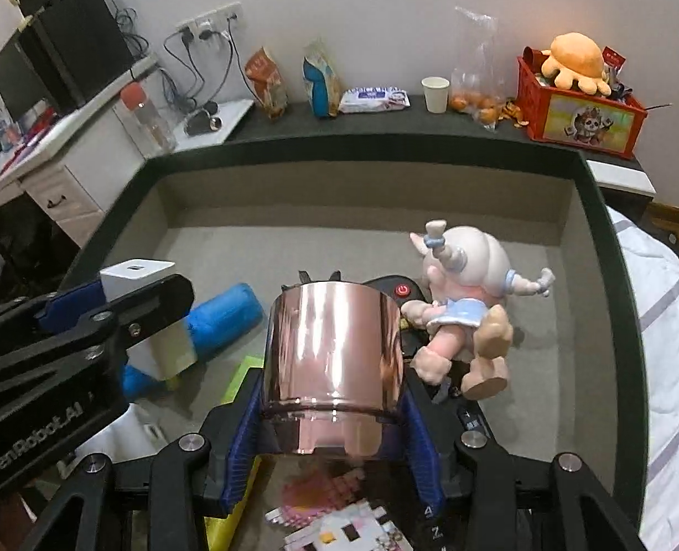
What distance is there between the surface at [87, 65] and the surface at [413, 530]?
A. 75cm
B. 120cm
B
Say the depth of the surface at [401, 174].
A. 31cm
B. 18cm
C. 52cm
B
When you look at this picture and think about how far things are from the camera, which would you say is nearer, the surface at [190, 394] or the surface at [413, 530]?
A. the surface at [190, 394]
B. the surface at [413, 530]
B
